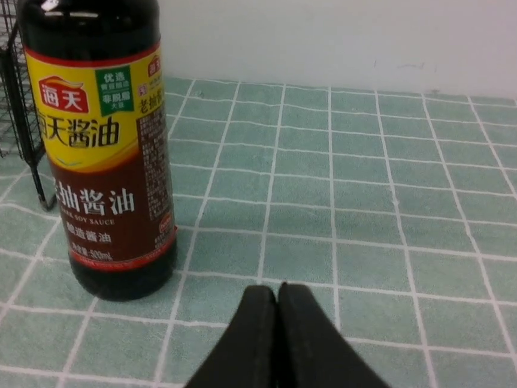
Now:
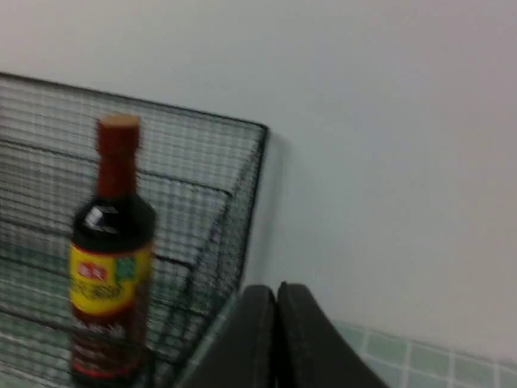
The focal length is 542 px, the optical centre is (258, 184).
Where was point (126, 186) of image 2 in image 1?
out of view
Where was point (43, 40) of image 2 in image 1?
out of view
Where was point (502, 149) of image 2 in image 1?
out of view
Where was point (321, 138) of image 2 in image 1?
out of view
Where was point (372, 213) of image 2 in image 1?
out of view
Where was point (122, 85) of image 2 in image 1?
out of view
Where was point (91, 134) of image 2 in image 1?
out of view
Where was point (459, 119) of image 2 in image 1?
out of view
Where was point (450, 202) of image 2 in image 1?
out of view
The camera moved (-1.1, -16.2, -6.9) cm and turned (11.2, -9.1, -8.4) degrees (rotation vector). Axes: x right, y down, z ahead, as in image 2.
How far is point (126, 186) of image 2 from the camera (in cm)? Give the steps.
In image 1: out of view, so can't triangulate
Depth ≈ 41.2 cm
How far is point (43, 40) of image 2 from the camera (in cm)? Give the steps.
In image 1: out of view, so can't triangulate
Depth ≈ 65.5 cm
